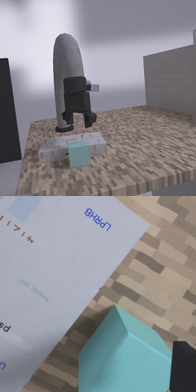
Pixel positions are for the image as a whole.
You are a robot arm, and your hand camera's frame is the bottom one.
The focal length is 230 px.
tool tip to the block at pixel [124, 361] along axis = 4.2 cm.
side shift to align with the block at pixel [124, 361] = 3.0 cm right.
